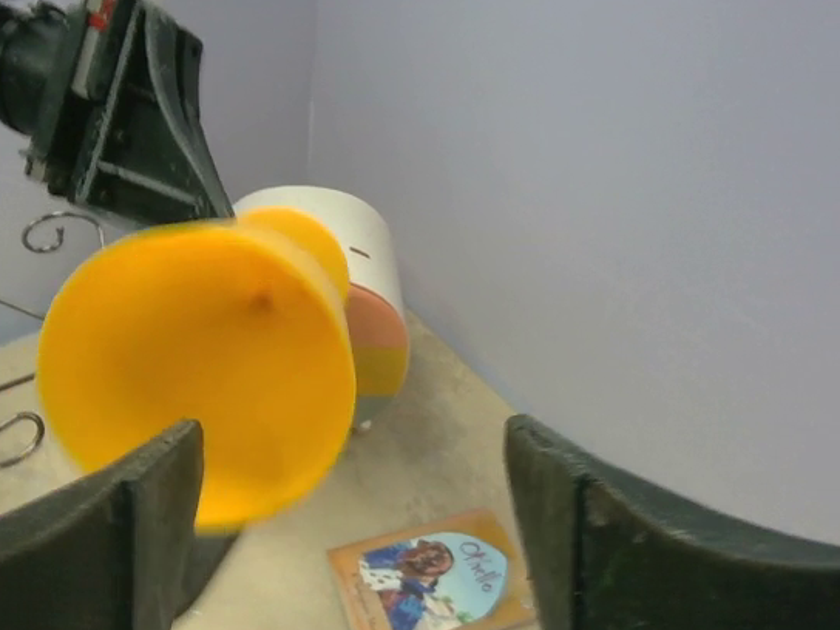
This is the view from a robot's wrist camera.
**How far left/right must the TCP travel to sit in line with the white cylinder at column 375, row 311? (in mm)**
In the left-right direction, the white cylinder at column 375, row 311 is displaced from the claw by 19 mm to the right.

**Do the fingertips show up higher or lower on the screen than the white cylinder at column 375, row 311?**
In the photo, the fingertips appear lower than the white cylinder at column 375, row 311.

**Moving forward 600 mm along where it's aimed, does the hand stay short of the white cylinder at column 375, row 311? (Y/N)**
N

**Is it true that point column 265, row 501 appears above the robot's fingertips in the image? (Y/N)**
N.

